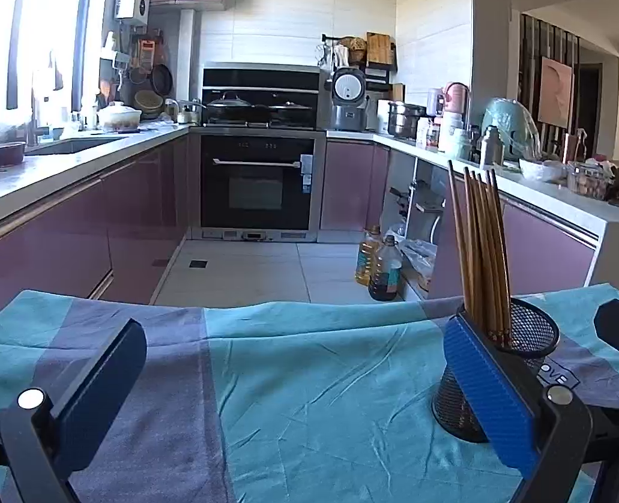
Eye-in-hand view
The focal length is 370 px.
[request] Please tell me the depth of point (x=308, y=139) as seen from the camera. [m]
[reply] 2.30 m
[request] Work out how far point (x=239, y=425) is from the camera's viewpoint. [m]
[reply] 0.26 m
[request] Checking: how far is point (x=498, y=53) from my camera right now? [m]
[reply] 1.58 m
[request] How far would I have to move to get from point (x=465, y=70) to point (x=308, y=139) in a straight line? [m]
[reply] 1.08 m
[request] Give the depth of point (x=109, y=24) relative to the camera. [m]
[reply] 1.73 m
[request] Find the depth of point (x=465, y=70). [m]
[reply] 1.66 m
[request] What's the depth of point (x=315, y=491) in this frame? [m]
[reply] 0.21 m
